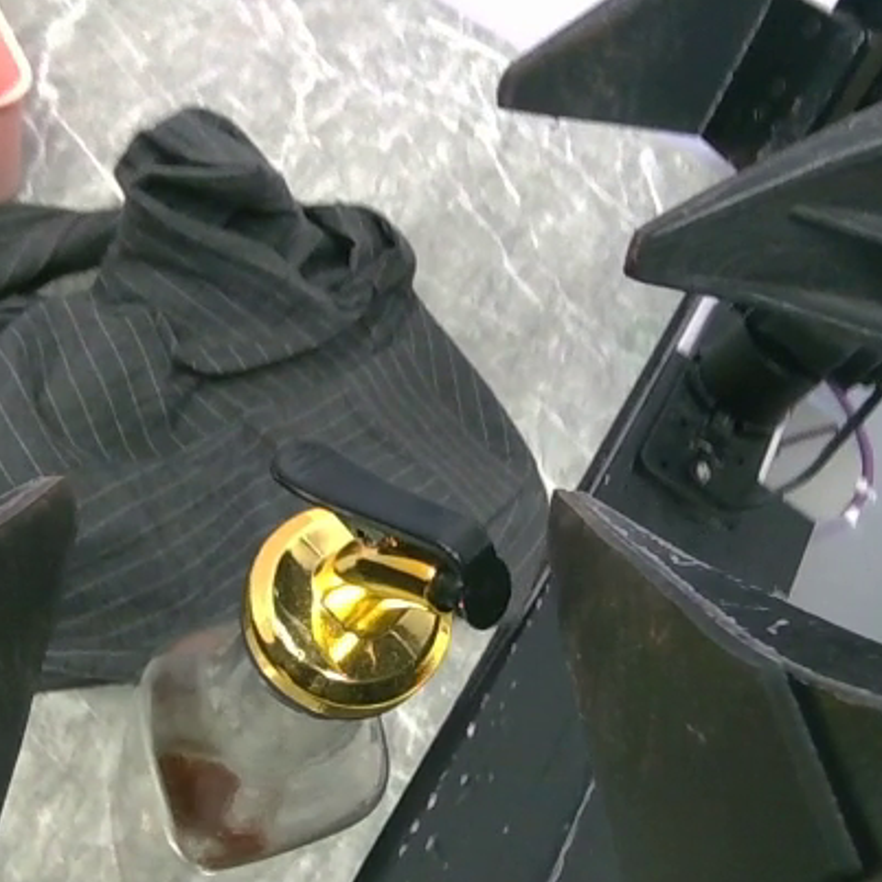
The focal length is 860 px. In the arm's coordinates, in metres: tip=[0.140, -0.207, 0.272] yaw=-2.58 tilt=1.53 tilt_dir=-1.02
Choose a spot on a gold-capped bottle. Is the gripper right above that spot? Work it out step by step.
Gold-capped bottle: pixel (270, 672)
Spot straight below the gripper: (168, 816)
Error right in the picture ≈ -0.003 m
Error up in the picture ≈ -0.028 m (measured parallel to the ground, though from here the point appears above the landing spot)
Picture right, in the arm's axes = (cos(yaw), sin(yaw)) = (cos(-2.58), sin(-2.58)) = (-0.846, -0.533)
Picture up, in the arm's axes = (-sin(yaw), cos(yaw)) = (0.533, -0.846)
Move = error right × picture right + error up × picture up = -0.003 × (-0.846, -0.533) + (-0.028) × (0.533, -0.846) = (-0.012, 0.025) m
Target = tip + move = (0.140, -0.207) + (-0.012, 0.025) = (0.128, -0.182) m
Distance to move = √((-0.012)² + 0.025²) = 0.028 m
Lined up (within 0.02 m)? 0.028 ≥ 0.02, so no
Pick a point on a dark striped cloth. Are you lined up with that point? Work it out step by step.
Dark striped cloth: pixel (246, 319)
Spot straight below the gripper: (168, 816)
Error right in the picture ≈ 0.004 m
Error up in the picture ≈ 0.220 m
Picture right, in the arm's axes = (cos(yaw), sin(yaw)) = (cos(-2.58), sin(-2.58)) = (-0.846, -0.533)
Picture up, in the arm's axes = (-sin(yaw), cos(yaw)) = (0.533, -0.846)
Move = error right × picture right + error up × picture up = 0.004 × (-0.846, -0.533) + 0.220 × (0.533, -0.846) = (0.114, -0.188) m
Target = tip + move = (0.140, -0.207) + (0.114, -0.188) = (0.254, -0.395) m
Distance to move = √(0.114² + (-0.188)²) = 0.220 m
Lined up (within 0.02 m)? 0.220 ≥ 0.02, so no
